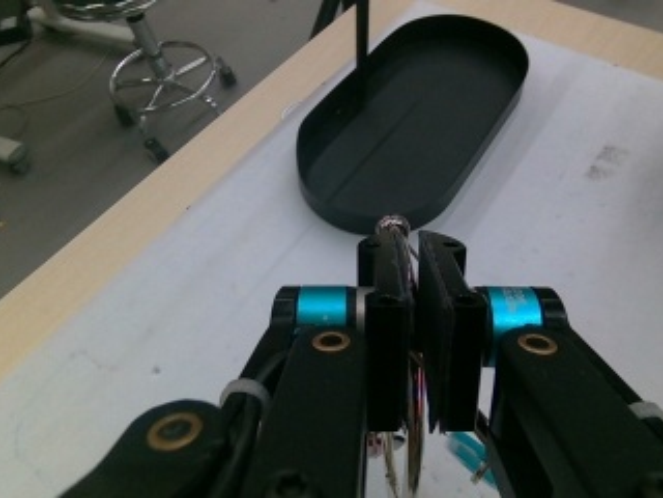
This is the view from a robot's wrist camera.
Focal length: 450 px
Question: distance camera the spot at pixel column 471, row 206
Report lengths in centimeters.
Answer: 39.0

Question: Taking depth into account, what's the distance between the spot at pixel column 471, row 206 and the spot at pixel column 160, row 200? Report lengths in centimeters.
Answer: 29.5

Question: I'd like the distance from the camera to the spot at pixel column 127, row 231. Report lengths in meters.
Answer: 0.424

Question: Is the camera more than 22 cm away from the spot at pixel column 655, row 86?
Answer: Yes.

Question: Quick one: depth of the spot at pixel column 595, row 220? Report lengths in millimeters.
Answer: 367

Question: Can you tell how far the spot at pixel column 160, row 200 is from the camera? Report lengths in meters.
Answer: 0.449

